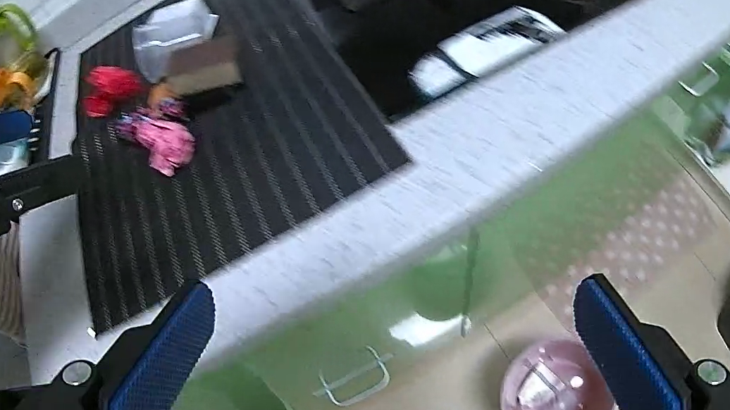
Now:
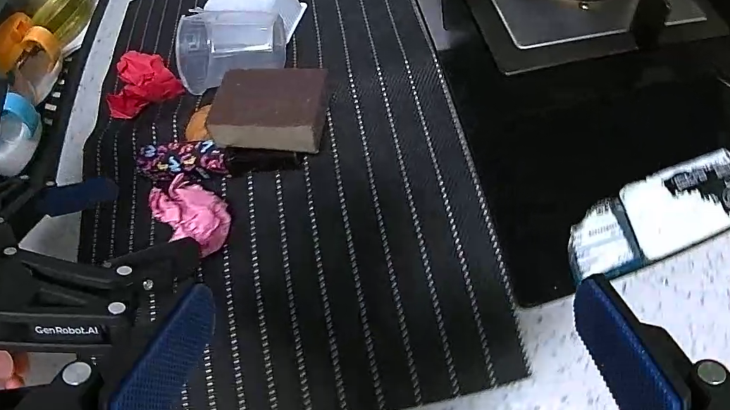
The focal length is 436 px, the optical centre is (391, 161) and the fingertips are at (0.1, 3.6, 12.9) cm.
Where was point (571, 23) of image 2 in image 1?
out of view
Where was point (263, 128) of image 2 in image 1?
[201, 70]
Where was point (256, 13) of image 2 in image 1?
[184, 17]
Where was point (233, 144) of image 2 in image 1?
[185, 91]
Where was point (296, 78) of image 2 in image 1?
[217, 41]
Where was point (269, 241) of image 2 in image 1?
[222, 144]
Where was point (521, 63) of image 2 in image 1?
[362, 2]
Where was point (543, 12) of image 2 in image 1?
out of view
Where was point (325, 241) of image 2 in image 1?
[258, 131]
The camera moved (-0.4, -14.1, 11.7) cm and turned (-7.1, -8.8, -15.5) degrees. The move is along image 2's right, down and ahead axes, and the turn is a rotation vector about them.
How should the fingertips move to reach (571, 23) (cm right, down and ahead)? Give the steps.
Match in image 1: out of view, so can't triangulate
Depth ≈ 29.3 cm
Right of the camera ≈ 13.4 cm
Down from the camera ≈ -10.2 cm
From the fingertips = (right, down, depth) − fingertips = (13.4, -10.2, 29.3) − (0.1, 3.6, 12.9) = (13.3, -13.8, 16.4) cm
Between the fingers? no
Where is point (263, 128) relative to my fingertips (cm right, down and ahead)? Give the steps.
Match in image 1: (201, 70)
Lens distortion: too large to triangulate
Depth ≈ 24.7 cm
Right of the camera ≈ -7.5 cm
Down from the camera ≈ -1.9 cm
From the fingertips = (right, down, depth) − fingertips = (-7.5, -1.9, 24.7) − (0.1, 3.6, 12.9) = (-7.6, -5.5, 11.8) cm
Between the fingers? no
